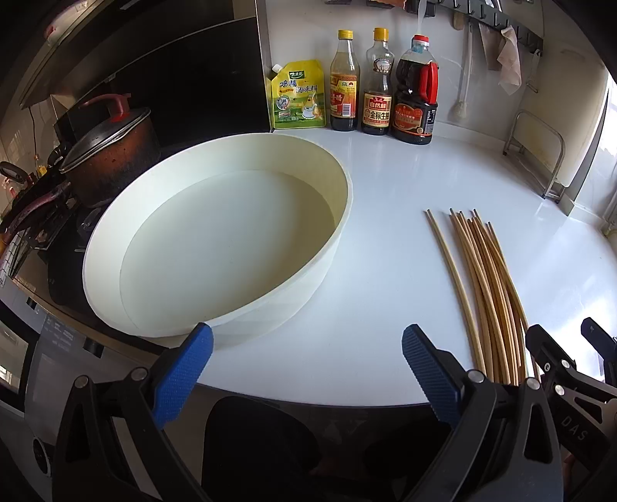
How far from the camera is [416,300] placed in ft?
0.692

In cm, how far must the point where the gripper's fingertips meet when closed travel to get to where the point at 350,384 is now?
8.1

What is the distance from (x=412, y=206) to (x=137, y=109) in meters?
0.473

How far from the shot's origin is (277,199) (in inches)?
10.96

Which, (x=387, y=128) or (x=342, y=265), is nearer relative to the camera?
(x=342, y=265)

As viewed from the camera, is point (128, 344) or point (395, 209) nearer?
point (128, 344)

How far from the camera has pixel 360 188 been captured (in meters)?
0.330

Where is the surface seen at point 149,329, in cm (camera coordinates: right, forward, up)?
(-14.4, 17.3, -6.3)

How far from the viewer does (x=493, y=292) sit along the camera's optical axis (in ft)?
0.660

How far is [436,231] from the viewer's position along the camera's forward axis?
0.876ft

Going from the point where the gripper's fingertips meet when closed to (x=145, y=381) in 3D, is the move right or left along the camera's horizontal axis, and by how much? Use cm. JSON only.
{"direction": "left", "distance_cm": 5.5}

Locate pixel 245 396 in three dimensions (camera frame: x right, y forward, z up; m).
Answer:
(-0.051, 0.165, -0.111)

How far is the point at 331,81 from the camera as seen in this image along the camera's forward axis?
0.401 metres

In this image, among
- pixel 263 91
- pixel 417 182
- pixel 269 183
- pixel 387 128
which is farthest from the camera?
pixel 387 128

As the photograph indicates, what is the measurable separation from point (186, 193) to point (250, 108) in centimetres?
28.4

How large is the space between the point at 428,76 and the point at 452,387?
1.712 ft

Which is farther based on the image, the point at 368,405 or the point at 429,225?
the point at 429,225

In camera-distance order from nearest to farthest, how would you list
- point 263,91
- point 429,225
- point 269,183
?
point 429,225, point 269,183, point 263,91

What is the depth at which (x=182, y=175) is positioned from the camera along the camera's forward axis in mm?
300

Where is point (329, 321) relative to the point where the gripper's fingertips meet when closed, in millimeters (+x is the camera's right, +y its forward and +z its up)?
(19, 73, -20)

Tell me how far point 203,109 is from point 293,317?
0.527 meters

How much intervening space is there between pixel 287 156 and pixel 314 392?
274mm

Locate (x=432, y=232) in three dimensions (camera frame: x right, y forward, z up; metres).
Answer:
(0.158, 0.268, 0.034)

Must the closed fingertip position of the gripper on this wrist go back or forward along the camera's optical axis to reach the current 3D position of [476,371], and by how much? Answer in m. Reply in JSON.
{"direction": "back", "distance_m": 0.067}

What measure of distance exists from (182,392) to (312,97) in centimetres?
57.6

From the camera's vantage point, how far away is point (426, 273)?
0.755 feet

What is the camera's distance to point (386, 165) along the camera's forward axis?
14.74 inches
